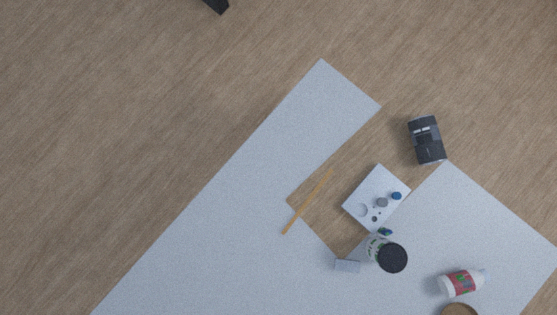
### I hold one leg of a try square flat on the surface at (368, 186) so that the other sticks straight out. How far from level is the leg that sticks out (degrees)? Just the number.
90

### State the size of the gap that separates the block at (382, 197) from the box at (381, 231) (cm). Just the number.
0.6

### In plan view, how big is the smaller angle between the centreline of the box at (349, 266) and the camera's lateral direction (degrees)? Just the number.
7

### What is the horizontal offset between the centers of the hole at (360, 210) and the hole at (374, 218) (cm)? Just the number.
4.0

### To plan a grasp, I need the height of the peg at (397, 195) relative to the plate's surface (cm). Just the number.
1.6

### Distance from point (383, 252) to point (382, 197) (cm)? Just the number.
14.7

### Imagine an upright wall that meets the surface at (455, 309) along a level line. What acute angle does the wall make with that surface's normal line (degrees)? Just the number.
0

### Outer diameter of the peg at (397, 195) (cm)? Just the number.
2.1

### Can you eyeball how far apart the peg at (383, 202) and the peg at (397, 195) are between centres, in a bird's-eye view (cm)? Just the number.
3.9

